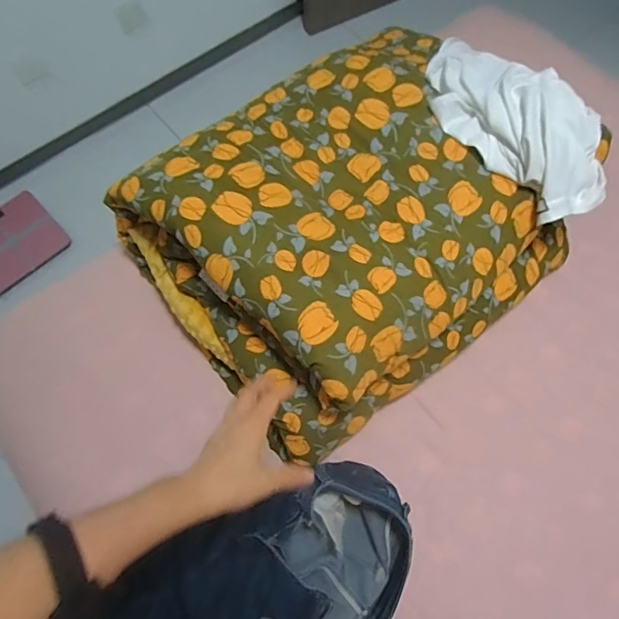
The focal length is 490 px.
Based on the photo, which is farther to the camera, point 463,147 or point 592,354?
point 592,354

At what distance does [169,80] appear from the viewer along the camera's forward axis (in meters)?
1.68

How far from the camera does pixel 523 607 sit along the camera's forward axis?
73.7 centimetres

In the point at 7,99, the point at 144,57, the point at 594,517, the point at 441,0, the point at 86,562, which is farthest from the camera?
the point at 441,0

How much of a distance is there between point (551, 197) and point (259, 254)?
16.18 inches

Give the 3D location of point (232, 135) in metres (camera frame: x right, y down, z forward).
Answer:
(-0.119, -0.268, 0.748)

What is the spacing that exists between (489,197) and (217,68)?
137.8cm

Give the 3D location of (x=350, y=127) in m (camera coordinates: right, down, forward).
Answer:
(0.063, -0.282, 0.756)

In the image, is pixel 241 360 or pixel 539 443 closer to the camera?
pixel 241 360

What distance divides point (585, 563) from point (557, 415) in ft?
0.73

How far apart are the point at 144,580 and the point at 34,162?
1386 millimetres

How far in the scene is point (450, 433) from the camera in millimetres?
838

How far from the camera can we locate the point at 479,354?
34.17 inches

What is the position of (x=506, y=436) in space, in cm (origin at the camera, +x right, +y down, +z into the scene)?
(33.4, 21.5, 84.2)

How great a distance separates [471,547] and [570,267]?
50.9cm

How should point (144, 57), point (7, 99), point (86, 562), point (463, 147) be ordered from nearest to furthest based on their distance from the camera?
point (86, 562) → point (463, 147) → point (7, 99) → point (144, 57)

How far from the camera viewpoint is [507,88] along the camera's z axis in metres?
0.70

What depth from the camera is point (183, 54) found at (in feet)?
5.41

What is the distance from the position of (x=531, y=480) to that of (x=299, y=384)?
0.43 meters

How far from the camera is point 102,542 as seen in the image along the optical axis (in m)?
0.35

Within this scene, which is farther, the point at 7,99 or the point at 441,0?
the point at 441,0

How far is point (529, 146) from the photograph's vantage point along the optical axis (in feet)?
2.19

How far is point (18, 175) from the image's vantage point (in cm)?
155.4
